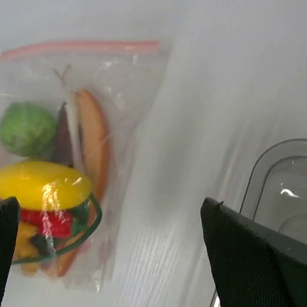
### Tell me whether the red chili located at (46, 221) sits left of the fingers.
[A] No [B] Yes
[B]

